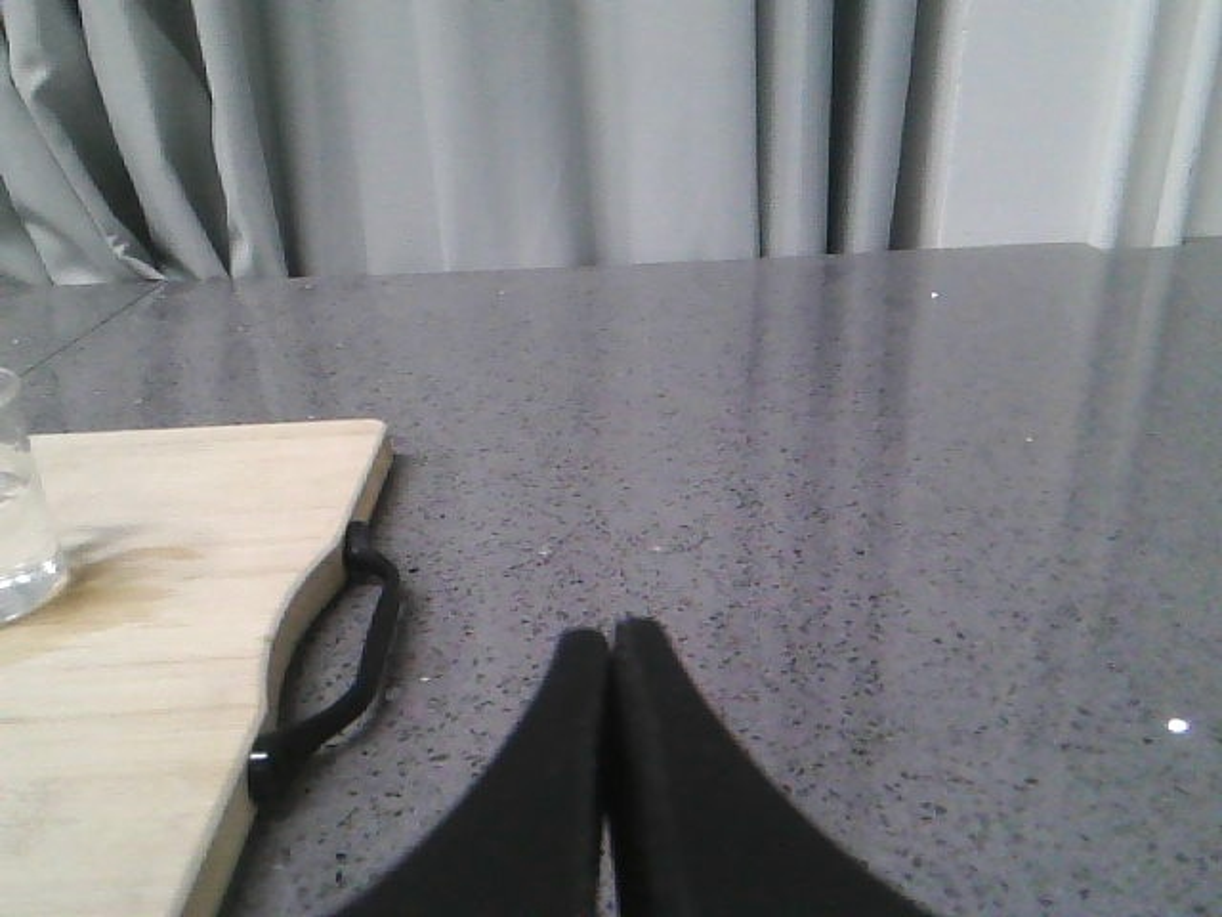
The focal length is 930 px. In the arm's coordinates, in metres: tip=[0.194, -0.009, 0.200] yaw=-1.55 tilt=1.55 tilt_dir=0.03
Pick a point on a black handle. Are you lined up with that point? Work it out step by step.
Black handle: at (388, 629)
Spot straight below the gripper: below the image
Error right in the image ≈ -0.070 m
Error up in the image ≈ 0.129 m
Image right, in the arm's axes = (cos(yaw), sin(yaw)) = (cos(-1.55), sin(-1.55)) = (0.021, -1.000)
Image up, in the arm's axes = (-sin(yaw), cos(yaw)) = (1.000, 0.021)
Move = error right · image right + error up · image up = -0.070 · (0.021, -1.000) + 0.129 · (1.000, 0.021) = (0.128, 0.073) m
Goal = tip + move = (0.194, -0.009) + (0.128, 0.073) = (0.322, 0.064) m
Distance to move = √(0.128² + 0.073²) = 0.147 m
Lined up (within 0.02 m)? 0.147 ≥ 0.02, so no
